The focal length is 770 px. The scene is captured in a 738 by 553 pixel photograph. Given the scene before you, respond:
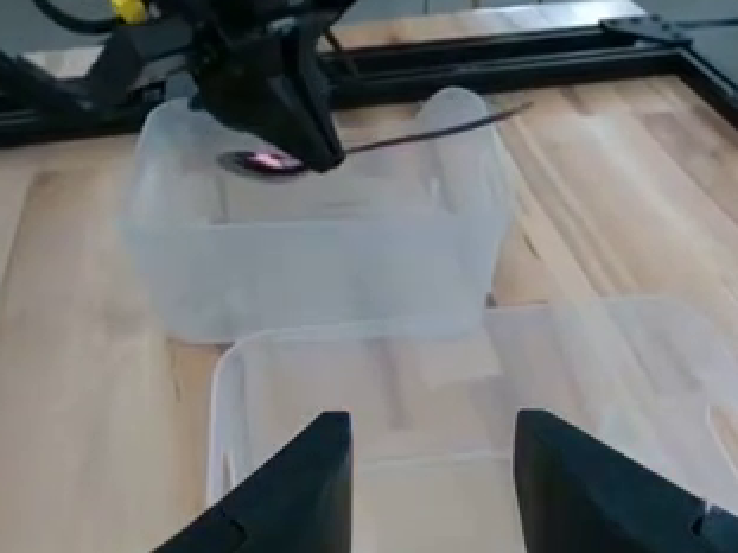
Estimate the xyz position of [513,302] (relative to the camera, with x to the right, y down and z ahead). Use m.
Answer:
(0.085, 0.016, 0.451)

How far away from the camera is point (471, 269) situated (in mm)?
418

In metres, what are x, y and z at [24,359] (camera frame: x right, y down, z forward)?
(-0.189, 0.046, 0.420)

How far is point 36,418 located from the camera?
15.20 inches

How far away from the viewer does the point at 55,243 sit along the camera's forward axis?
0.504 metres

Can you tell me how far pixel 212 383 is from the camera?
40.3 centimetres

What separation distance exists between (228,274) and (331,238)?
0.058 meters

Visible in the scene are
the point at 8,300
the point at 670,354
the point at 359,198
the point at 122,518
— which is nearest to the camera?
the point at 122,518

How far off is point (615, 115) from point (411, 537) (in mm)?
431

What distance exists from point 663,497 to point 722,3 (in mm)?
3548

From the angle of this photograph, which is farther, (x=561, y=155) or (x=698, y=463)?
(x=561, y=155)

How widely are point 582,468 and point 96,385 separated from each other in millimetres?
362

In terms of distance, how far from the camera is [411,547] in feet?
1.065

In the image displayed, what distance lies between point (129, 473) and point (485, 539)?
0.167 metres

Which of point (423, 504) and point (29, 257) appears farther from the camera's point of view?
point (29, 257)

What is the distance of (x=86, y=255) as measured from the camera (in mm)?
494

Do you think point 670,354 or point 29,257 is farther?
point 29,257

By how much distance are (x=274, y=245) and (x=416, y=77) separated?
12.27 inches

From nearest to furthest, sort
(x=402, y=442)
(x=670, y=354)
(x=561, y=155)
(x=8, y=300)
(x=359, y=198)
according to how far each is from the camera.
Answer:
(x=402, y=442), (x=670, y=354), (x=8, y=300), (x=359, y=198), (x=561, y=155)

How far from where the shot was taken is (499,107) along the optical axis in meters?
0.643

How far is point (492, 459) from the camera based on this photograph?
0.361 meters

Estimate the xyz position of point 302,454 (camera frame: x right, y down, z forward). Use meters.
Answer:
(-0.008, 0.020, 0.087)

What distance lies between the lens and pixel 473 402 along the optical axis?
0.390 meters
